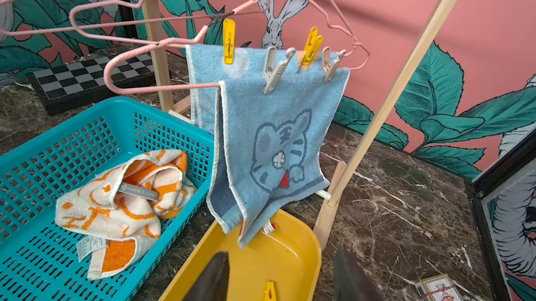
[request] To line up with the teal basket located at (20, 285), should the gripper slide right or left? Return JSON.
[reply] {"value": "left"}
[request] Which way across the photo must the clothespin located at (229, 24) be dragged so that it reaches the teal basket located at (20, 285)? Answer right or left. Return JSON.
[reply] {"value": "left"}
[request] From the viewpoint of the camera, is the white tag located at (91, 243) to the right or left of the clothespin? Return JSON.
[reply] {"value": "left"}
